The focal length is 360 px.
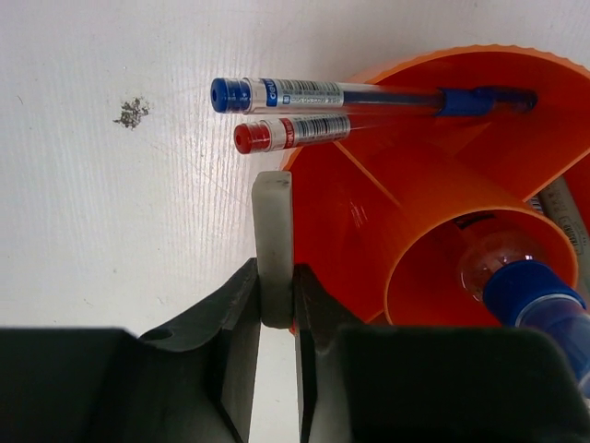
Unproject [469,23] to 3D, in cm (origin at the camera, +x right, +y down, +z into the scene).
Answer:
(9.4, -10.8, 18.8)

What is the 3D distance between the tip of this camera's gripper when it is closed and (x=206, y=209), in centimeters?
10.5

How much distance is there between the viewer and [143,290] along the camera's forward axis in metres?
0.266

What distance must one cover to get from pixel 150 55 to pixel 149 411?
0.207 m

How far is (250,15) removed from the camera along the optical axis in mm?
191

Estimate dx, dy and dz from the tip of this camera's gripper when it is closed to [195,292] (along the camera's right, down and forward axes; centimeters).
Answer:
(-6.5, 3.1, 11.6)

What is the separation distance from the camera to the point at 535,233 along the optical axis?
11.6 cm

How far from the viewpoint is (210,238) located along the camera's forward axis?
0.246 meters

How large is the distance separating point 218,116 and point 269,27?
0.057 meters

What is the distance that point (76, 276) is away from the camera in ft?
0.861

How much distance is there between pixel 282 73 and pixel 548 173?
140 mm

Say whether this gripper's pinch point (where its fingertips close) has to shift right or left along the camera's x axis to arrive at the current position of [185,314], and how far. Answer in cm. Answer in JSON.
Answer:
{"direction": "left", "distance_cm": 2.1}

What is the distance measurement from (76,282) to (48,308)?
0.038 m

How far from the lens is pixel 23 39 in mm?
199

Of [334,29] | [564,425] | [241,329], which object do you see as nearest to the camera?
[564,425]

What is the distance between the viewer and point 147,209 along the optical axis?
9.40 inches

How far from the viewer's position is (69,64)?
20.3cm

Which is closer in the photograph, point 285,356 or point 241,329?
point 241,329

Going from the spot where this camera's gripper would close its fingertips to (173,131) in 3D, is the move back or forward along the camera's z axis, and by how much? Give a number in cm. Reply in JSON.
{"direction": "forward", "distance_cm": 6.8}

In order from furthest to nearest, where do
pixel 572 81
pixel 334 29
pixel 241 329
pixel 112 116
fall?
pixel 112 116
pixel 334 29
pixel 572 81
pixel 241 329

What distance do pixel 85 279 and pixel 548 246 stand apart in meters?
0.280

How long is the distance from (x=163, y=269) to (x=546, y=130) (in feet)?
0.771

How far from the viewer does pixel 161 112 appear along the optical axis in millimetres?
213

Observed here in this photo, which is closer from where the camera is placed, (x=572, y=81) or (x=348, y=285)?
(x=572, y=81)

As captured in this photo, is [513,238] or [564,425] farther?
[513,238]

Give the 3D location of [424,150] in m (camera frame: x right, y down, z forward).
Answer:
(0.061, -0.035, 0.164)

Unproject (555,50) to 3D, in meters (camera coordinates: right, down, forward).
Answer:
(0.142, -0.095, 0.192)
